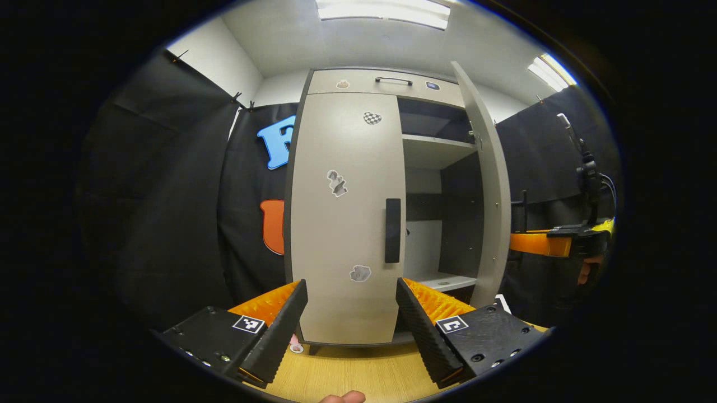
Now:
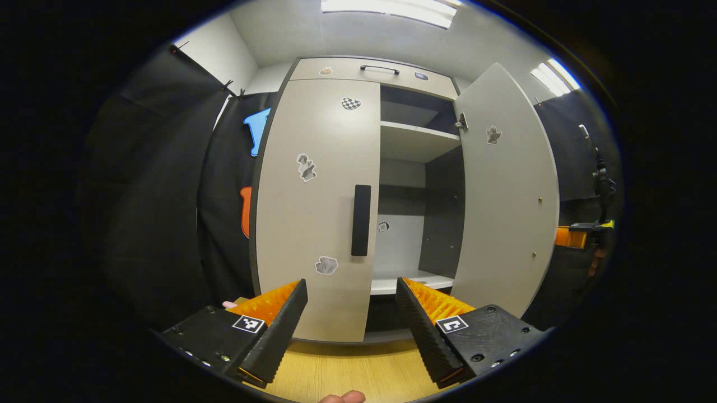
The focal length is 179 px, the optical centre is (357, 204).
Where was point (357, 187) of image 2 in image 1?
[388, 200]
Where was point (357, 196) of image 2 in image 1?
[388, 209]
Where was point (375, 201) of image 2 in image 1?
[404, 213]
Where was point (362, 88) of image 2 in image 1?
[380, 101]
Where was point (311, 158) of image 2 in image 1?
[341, 174]
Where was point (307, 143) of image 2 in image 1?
[335, 159]
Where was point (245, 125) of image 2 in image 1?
[259, 138]
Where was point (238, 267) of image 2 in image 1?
[261, 278]
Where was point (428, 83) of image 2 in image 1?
[440, 92]
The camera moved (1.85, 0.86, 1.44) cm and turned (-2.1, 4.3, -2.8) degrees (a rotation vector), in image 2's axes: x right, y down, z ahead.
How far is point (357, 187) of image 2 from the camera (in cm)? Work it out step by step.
In image 1: (388, 200)
Lens distortion: small
Corrected for the turn = (388, 200) rotated by (2.1, -4.3, 2.8) degrees = (375, 195)
Shift in x = 375 − 357 = 18 px
Pixels from centre = 375 − 357 = 18 px
Depth = (focal length × move right − pixels from centre × move ahead) / shift = (179 × 1.85 − 18 × 1.44) / 18 = (331.15 − 25.92) / 18 = 305.23 / 18 = 17.0 cm
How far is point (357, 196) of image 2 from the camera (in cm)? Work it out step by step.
In image 1: (388, 209)
Lens distortion: small
Corrected for the turn = (388, 209) rotated by (2.1, -4.3, 2.8) degrees = (374, 204)
Shift in x = 374 − 357 = 17 px
Pixels from centre = 374 − 357 = 17 px
Depth = (focal length × move right − pixels from centre × move ahead) / shift = (179 × 1.85 − 17 × 1.44) / 17 = (331.15 − 24.48) / 17 = 306.67 / 17 = 18.0 cm
